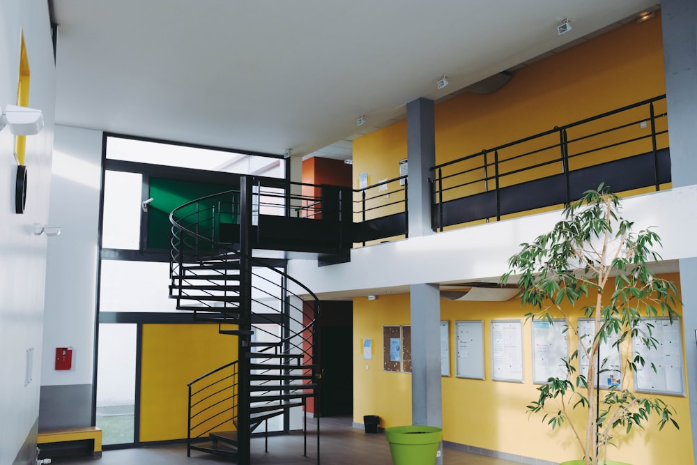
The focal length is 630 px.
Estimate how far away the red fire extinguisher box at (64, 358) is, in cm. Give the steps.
Endpoints: (63, 347), (63, 370)
Physical span ≈ 36.1 cm
Span in pixels = 370 - 347 = 23 px
Depth = focal length * physical span / span in pixels = 630 * 36.1 / 23 = 988.8 cm
